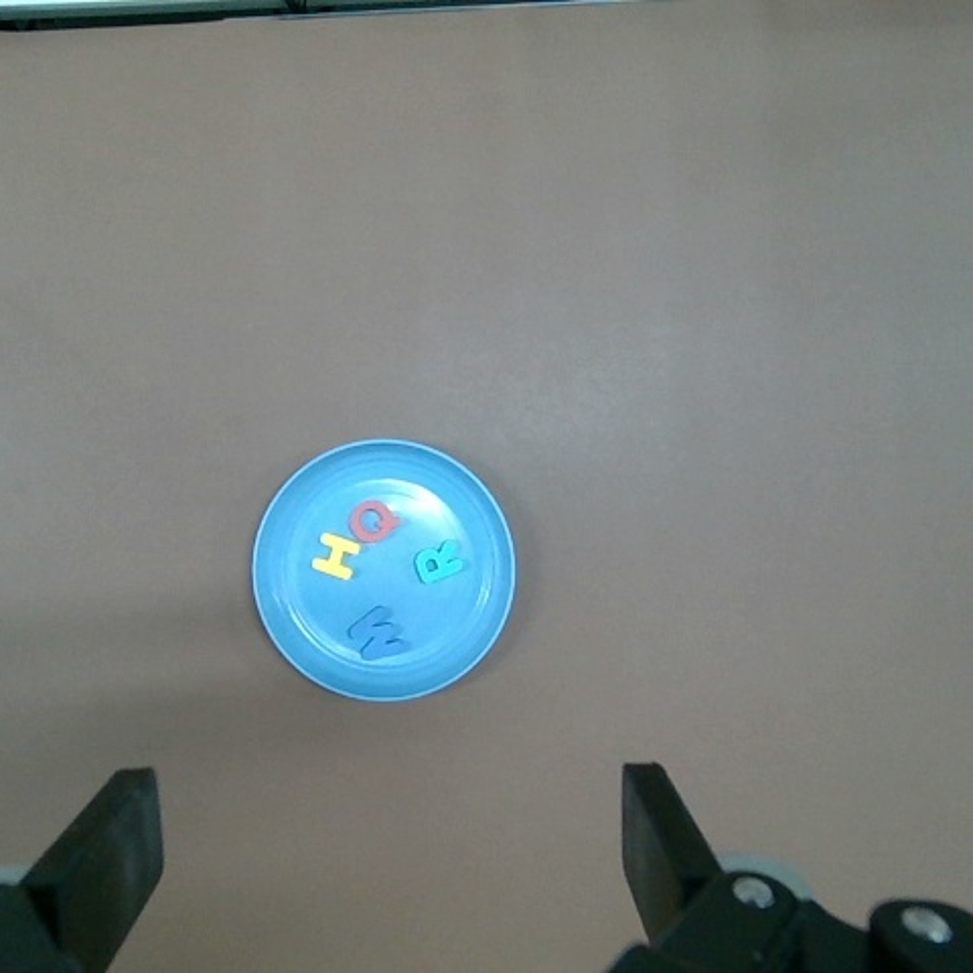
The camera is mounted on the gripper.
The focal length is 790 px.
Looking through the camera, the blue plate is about 61 cm away.
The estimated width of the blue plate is 20 cm.
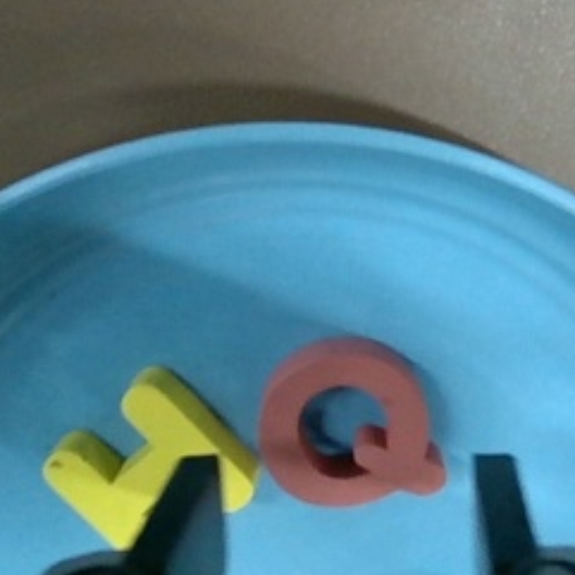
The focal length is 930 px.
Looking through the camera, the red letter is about 17 cm away.
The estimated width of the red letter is 3 cm.
